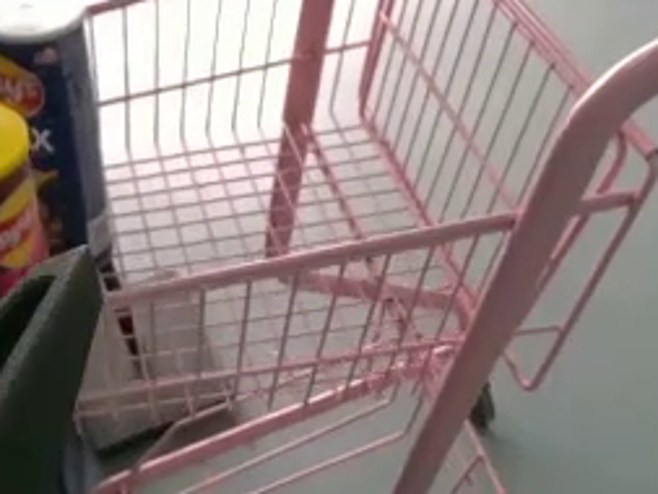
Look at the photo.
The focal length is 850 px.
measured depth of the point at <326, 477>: 1145 millimetres
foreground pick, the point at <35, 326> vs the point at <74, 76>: the point at <35, 326>
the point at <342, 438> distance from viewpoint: 1190 millimetres
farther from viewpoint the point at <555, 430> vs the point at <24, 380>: the point at <555, 430>
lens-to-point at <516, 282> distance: 484 millimetres
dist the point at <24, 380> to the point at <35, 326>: 9 millimetres
